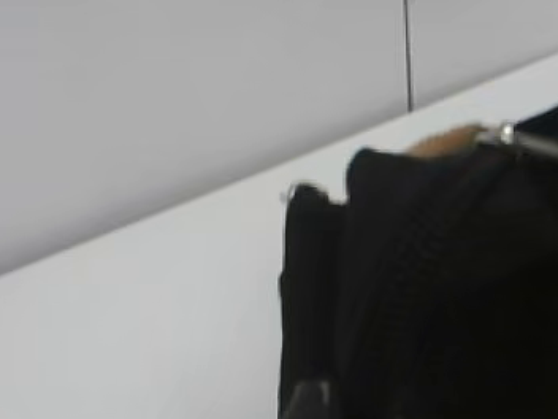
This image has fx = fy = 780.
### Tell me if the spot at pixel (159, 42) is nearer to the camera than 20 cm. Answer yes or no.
No

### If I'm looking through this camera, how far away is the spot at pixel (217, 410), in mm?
Around 361 mm

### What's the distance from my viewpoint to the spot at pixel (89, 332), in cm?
Around 41.9 cm

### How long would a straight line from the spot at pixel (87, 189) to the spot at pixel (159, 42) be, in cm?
Around 10.8 cm

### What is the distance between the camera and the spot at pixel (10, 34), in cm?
Around 47.3 cm

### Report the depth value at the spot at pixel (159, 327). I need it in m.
Around 0.415 m

